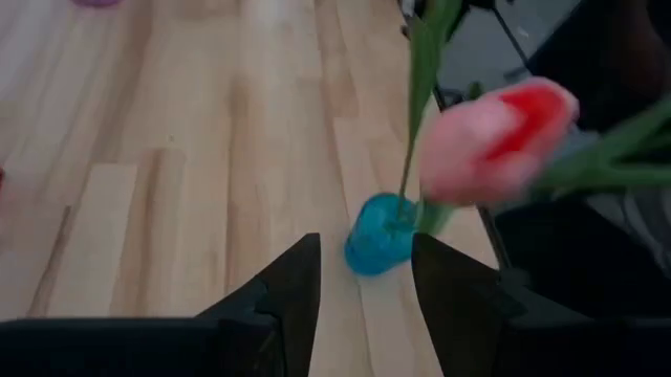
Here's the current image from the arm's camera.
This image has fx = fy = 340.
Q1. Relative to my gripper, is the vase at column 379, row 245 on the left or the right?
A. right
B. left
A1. A.

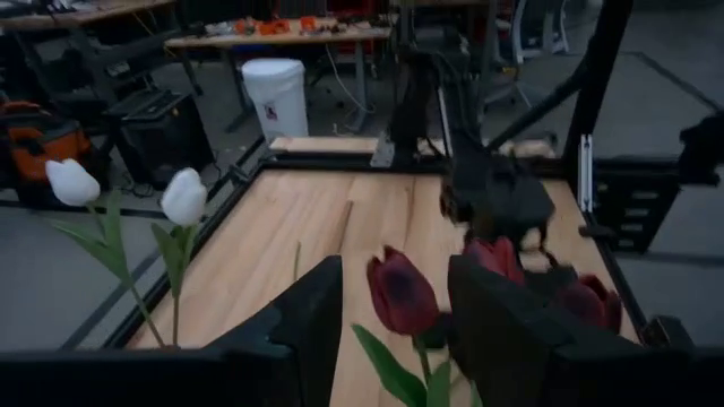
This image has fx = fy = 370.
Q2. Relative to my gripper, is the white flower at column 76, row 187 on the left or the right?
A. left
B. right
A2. A.

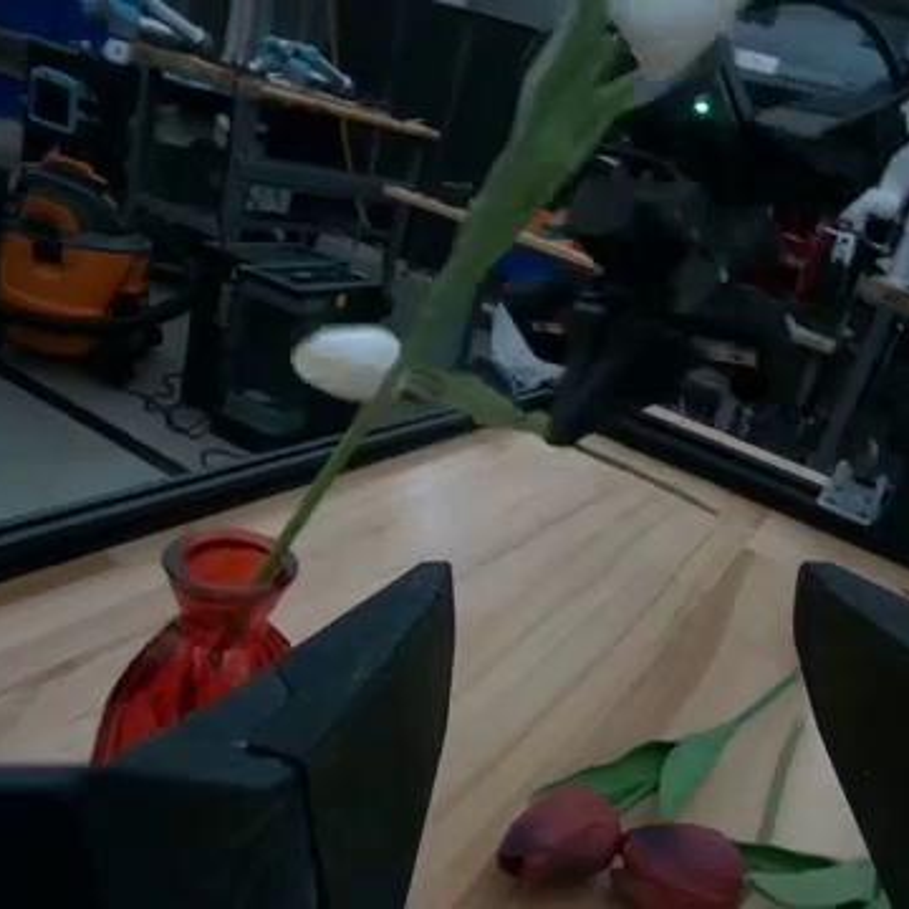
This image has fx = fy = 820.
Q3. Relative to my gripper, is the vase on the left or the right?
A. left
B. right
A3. A.

